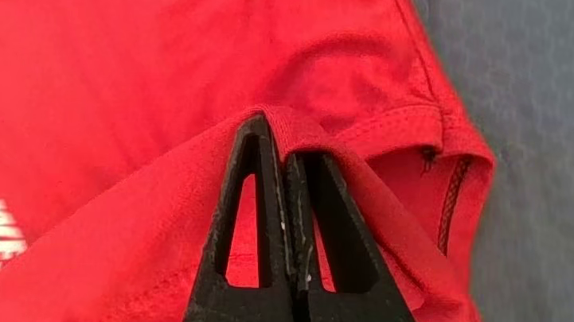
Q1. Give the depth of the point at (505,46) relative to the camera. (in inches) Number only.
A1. 7

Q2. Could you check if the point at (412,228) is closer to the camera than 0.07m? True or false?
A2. False.

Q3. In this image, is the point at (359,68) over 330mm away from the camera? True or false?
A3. False.

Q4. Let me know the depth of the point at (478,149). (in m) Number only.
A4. 0.17

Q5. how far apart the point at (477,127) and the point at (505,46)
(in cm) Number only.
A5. 3

